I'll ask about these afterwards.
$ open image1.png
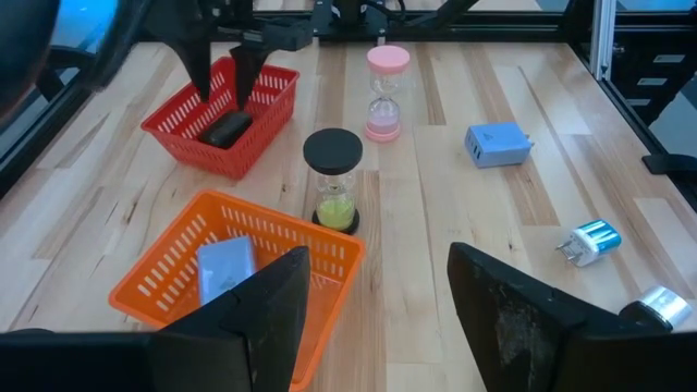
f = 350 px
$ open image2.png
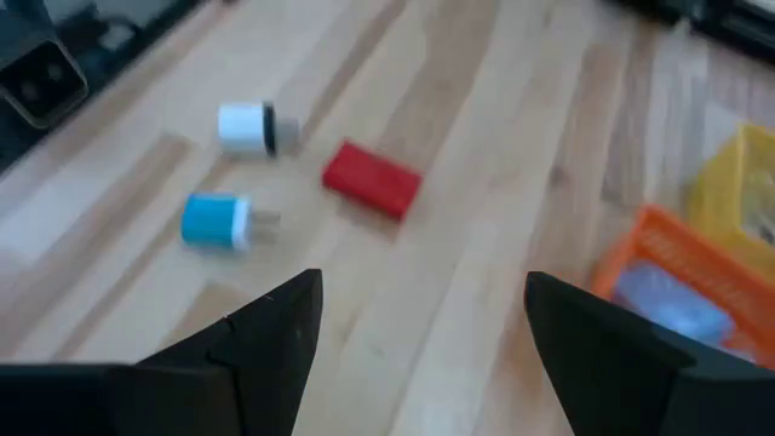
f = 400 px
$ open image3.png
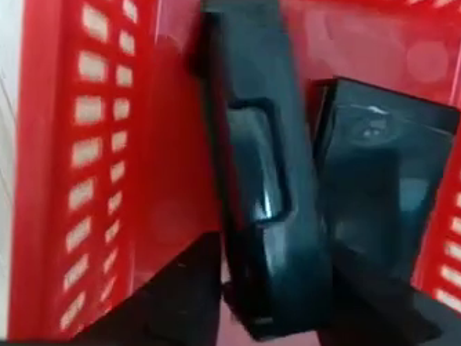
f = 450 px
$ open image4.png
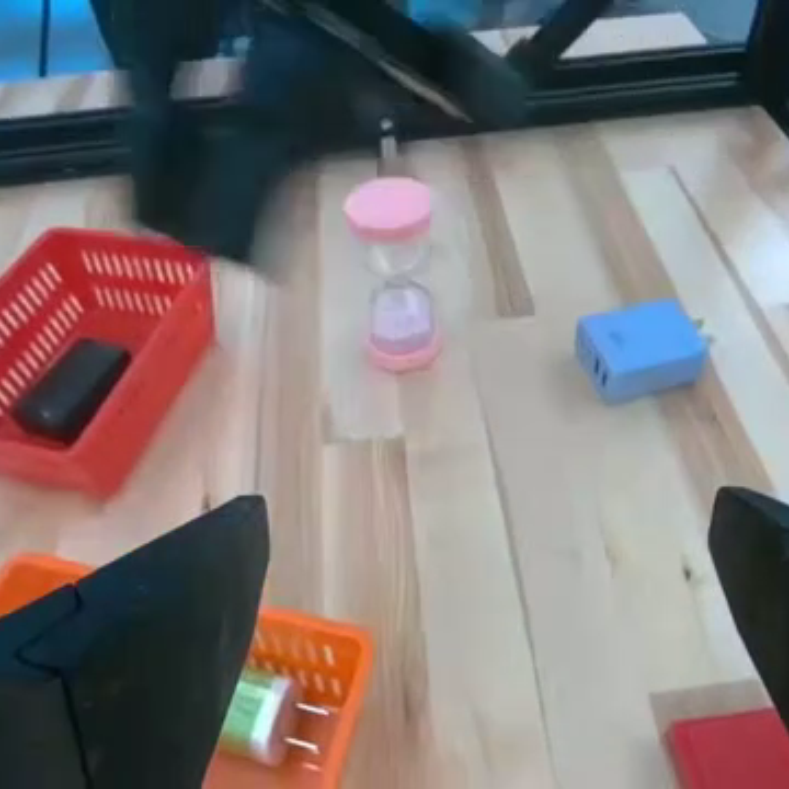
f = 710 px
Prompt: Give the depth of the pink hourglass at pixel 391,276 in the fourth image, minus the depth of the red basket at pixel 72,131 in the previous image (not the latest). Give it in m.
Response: 0.312

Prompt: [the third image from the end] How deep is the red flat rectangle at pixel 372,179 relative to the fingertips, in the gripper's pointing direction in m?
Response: 0.161

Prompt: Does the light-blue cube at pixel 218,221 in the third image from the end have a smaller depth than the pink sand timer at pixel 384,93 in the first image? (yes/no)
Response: yes

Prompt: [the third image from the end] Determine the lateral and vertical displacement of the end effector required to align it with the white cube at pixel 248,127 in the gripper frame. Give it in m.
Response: left: 0.100 and up: 0.023

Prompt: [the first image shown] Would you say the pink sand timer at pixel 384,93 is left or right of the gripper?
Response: right

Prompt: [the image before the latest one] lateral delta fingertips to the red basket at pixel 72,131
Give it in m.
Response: left: 0.033

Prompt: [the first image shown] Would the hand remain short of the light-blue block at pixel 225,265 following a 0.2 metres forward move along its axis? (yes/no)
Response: no

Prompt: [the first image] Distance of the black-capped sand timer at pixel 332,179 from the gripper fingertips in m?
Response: 0.186

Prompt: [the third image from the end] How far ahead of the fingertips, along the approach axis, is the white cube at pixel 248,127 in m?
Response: 0.162

